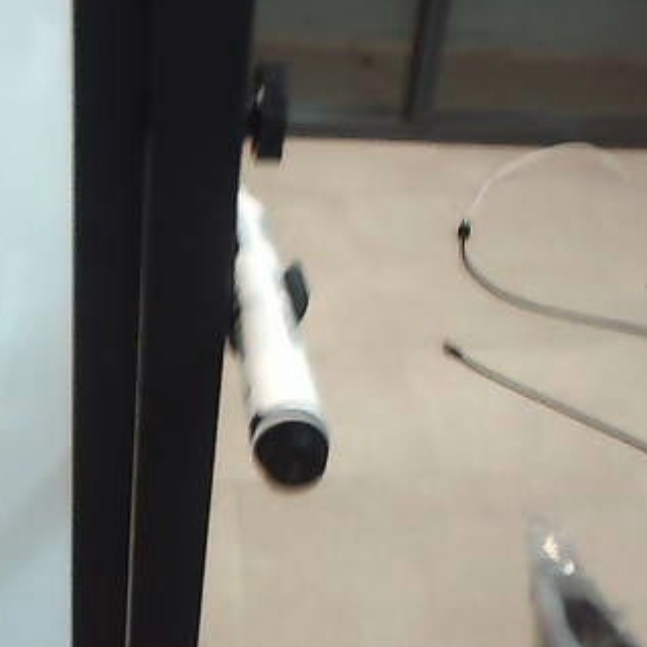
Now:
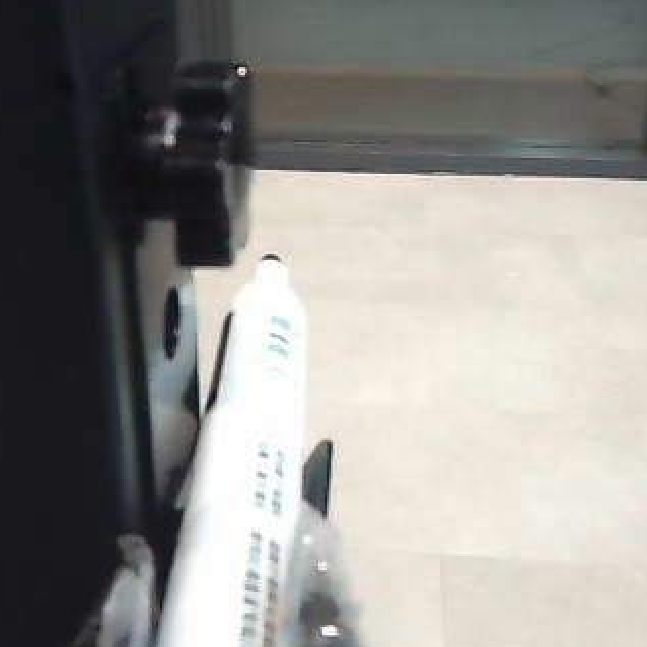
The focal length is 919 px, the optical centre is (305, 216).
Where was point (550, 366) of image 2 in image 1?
[325, 309]
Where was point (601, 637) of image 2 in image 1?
[372, 534]
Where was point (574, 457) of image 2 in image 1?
[348, 387]
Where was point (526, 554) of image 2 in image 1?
hidden
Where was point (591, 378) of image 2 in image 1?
[360, 318]
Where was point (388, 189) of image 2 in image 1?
hidden
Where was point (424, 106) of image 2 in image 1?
hidden
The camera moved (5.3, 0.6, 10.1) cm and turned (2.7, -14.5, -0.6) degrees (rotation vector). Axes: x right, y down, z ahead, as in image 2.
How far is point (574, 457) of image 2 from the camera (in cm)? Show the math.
Same point in image 1: (348, 387)
Lens distortion: small
Without the rotation = (348, 387) rotated by (-2.7, 14.5, 0.6) degrees = (589, 443)
Disparity in x = 589 - 574 = 15 px
Pixels from centre = 589 - 305 = 284 px
Depth = (focal length × move right - pixels from centre × move ahead) / disparity = (919 × 5.3 - 284 × 10.1) / 15 = (4870.7 - 2868.4) / 15 = 2002.3 / 15 = 133.5 cm
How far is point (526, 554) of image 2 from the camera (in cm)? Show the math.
Same point in image 1: hidden, so can't triangulate
Depth by eye ≈ 117.6 cm
